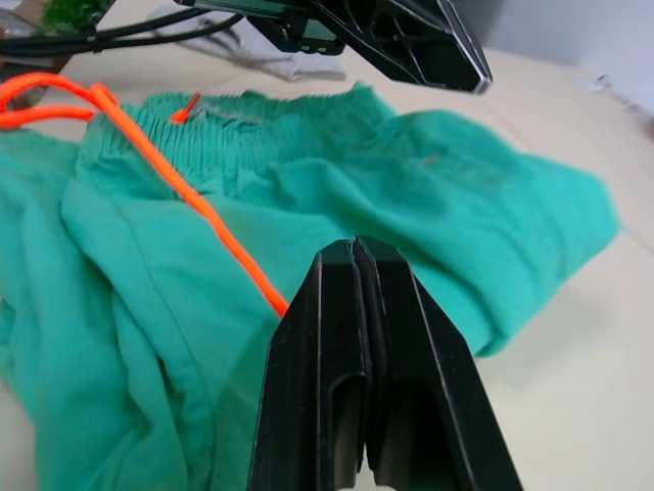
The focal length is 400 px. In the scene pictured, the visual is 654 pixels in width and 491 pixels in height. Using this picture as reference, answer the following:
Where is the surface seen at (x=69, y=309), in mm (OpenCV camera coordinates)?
(-72, 19, 111)

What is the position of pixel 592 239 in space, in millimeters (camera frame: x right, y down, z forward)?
(108, -1, 162)

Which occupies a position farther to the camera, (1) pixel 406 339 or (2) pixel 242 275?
(2) pixel 242 275

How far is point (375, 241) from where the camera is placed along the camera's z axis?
89 millimetres

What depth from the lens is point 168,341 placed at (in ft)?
0.348

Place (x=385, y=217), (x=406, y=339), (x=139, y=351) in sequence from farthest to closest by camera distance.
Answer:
1. (x=385, y=217)
2. (x=139, y=351)
3. (x=406, y=339)

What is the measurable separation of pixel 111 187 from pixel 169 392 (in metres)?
0.093

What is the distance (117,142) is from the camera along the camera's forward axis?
0.552ft

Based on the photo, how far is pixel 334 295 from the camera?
68 mm

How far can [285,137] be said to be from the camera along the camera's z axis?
204 millimetres

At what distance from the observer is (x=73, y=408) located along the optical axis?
0.323ft

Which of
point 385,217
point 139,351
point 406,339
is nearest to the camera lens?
point 406,339

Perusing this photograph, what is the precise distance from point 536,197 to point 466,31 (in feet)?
0.227

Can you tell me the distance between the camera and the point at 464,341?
0.064 metres

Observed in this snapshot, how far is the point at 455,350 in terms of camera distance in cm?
6.2

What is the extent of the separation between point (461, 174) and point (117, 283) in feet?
0.421

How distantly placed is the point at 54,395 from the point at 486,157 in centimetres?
16.6

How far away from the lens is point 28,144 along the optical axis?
0.173m

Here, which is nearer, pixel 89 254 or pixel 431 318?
pixel 431 318

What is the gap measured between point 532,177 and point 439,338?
121 mm

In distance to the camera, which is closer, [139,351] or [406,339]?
[406,339]

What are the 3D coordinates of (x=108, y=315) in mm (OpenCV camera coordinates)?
(-63, 21, 116)

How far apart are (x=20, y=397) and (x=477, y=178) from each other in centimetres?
16.4
